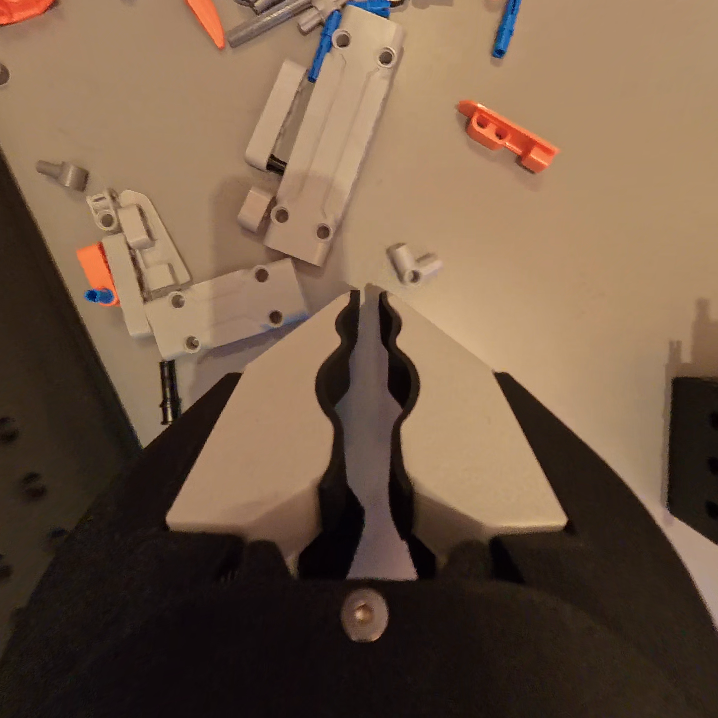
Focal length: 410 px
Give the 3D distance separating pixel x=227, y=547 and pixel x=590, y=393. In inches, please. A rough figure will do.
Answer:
6
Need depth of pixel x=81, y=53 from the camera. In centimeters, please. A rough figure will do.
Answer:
14
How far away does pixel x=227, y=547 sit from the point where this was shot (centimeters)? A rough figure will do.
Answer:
6
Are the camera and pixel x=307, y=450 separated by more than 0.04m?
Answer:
yes
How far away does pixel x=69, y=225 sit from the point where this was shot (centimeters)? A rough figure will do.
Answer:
15
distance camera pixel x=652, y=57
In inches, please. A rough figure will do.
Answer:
6
